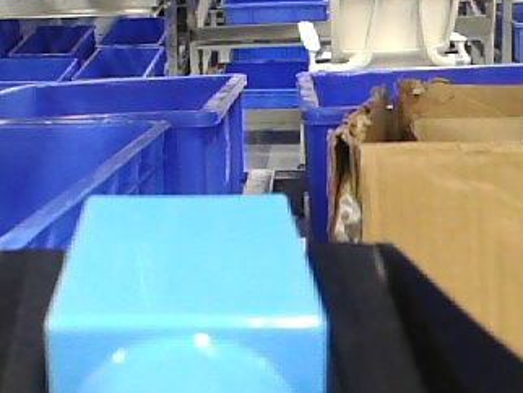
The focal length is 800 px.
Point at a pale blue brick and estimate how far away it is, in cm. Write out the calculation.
Position in the image: (185, 293)
Edges: (47, 349), (327, 349)
Apparent size = 327 − 47 = 280 px
Real size ≈ 3.0 cm
Distance = focal length × real size / apparent size = 800 × 3.0 / 280 = 8.6 cm
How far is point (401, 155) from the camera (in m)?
0.416
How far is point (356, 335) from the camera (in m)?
0.094
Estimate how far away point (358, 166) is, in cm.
43.0
